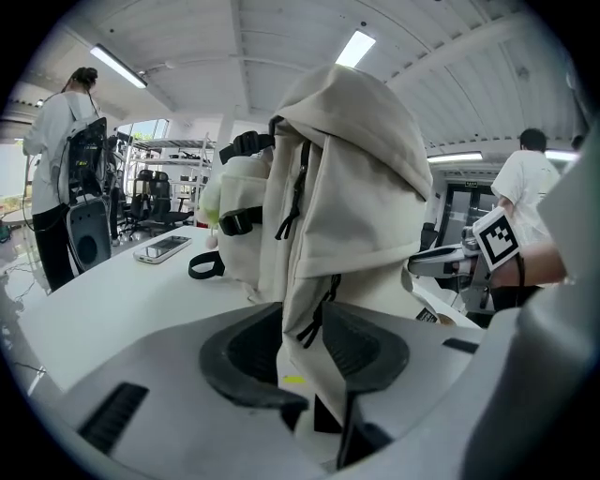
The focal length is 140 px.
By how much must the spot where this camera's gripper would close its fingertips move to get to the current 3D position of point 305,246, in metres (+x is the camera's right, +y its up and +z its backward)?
(-0.005, 0.045, -0.006)

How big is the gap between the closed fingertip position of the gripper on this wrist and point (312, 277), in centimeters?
2.2

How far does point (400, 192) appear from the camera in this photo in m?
0.170

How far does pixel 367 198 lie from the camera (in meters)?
0.141

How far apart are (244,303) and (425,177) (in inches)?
13.58

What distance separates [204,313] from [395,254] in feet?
0.831

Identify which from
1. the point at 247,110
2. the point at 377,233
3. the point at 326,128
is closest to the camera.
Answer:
the point at 326,128

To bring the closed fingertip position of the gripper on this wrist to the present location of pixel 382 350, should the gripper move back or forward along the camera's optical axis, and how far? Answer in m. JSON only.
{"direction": "back", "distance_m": 0.070}

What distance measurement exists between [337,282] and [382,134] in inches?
6.52

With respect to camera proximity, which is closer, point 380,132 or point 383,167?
point 380,132

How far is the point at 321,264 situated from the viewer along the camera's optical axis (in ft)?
0.417

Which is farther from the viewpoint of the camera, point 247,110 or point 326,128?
point 247,110

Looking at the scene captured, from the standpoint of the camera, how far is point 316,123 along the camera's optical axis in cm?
11.2

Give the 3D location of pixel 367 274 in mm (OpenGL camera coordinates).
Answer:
(74, -43, -148)

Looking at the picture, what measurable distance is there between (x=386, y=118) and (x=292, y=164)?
0.415ft

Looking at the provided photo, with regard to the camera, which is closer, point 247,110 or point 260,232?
point 260,232

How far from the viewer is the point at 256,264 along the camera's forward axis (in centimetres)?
17.6

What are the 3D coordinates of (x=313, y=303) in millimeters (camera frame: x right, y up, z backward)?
(12, -65, -128)

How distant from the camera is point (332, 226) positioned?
123 mm

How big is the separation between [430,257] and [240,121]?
12.610ft

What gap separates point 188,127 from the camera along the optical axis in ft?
8.045

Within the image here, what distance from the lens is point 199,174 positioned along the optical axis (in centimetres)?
223.1

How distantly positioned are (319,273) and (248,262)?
0.099 m

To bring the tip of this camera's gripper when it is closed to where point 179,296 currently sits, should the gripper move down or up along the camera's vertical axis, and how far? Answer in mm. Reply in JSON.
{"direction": "down", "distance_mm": 37}

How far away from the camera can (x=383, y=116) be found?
119 millimetres

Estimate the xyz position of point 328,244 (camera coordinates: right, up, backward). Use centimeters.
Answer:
(2.4, -0.7, -12.2)

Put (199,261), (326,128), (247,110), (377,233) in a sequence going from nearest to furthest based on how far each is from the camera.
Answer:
(326,128)
(377,233)
(199,261)
(247,110)
